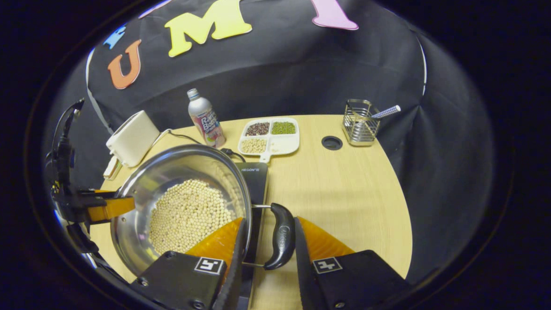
1. Work out which of the black induction cooktop at x=254, y=179 and the point at x=216, y=144 is closer to the camera.
black induction cooktop at x=254, y=179
2. Could you check which is nearer to the camera, the point at x=374, y=163 or the steel pot at x=167, y=169?
steel pot at x=167, y=169
3. the depth at the point at x=300, y=202, in centimeters? Just the number.
25.9
4. Which is farther out, the point at x=170, y=83 or the point at x=381, y=112?
point at x=170, y=83
